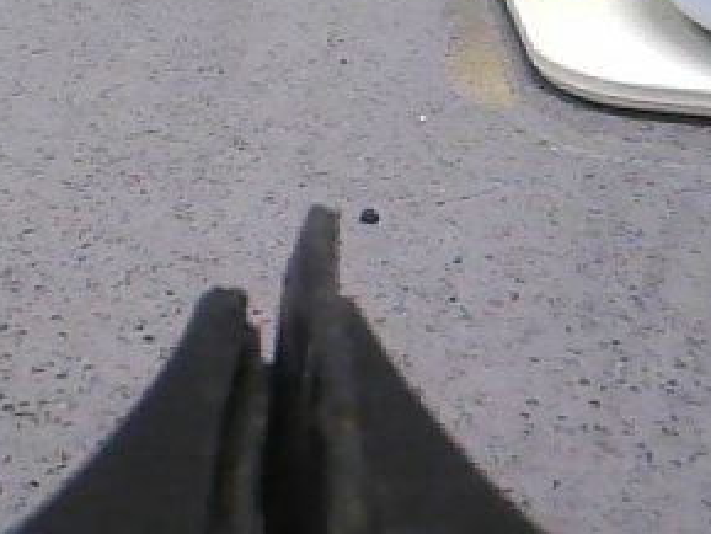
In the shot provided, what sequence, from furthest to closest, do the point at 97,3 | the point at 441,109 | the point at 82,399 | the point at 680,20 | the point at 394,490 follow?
the point at 680,20, the point at 97,3, the point at 441,109, the point at 82,399, the point at 394,490

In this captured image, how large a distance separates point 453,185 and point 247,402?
0.26 m

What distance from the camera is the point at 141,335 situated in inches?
10.91

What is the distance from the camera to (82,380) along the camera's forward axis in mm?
260

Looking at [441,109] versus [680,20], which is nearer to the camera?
[441,109]

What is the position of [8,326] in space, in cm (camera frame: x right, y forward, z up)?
(-7.9, 27.4, -1.3)

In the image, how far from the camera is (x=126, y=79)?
40.8cm

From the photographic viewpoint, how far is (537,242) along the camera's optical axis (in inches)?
13.24

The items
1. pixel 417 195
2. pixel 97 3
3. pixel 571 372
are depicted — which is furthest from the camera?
pixel 97 3

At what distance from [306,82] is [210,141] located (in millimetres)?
65

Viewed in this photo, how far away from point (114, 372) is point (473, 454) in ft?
0.26

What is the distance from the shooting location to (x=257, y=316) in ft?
0.95

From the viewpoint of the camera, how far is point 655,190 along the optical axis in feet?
1.24

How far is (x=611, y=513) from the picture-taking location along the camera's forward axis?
0.24m

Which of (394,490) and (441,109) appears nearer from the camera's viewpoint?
(394,490)

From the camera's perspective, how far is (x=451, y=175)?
14.48 inches

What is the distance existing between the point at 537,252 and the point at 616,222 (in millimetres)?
35

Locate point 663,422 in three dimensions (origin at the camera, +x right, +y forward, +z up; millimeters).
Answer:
(66, 273, -33)

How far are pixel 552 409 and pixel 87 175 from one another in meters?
0.15

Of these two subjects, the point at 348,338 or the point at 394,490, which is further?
the point at 348,338

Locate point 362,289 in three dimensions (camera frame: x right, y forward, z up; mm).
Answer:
(2, 305, -5)

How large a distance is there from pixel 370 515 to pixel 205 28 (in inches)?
15.85

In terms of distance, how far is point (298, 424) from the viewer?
105 mm
